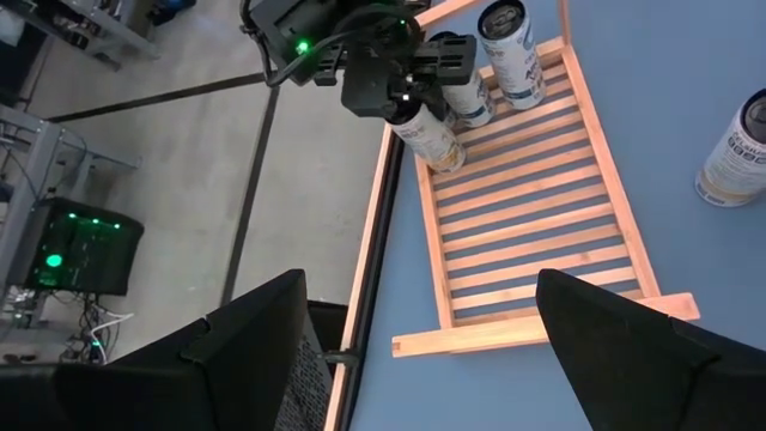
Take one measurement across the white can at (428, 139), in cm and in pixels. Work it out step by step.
Real size ≈ 5.4 cm
Endpoints: (416, 152), (444, 124)
Size in pixels = sqrt((444 - 416)^2 + (152 - 124)^2) = 40 px
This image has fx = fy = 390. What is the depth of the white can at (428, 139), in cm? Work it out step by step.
Depth = focal length * real size / size in pixels = 390 * 5.4 / 40 = 52.6 cm
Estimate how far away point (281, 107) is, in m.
2.188
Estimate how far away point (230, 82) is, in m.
2.502
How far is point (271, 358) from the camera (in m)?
0.082
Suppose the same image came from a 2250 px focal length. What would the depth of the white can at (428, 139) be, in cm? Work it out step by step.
Depth = focal length * real size / size in pixels = 2250 * 5.4 / 40 = 303.8 cm
